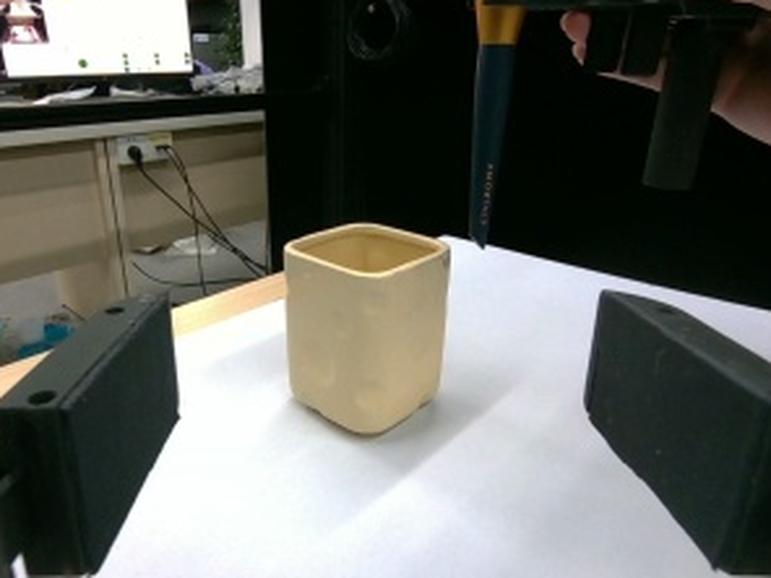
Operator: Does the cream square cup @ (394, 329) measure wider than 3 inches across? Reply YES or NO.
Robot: YES.
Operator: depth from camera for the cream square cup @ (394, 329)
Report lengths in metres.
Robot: Roughly 0.311 metres.
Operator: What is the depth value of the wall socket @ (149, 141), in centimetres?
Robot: Roughly 152.8 centimetres.
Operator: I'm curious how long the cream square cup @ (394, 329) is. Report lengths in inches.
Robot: Roughly 5.4 inches.
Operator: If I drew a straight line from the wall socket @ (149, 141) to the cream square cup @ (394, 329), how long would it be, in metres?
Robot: Roughly 1.391 metres.
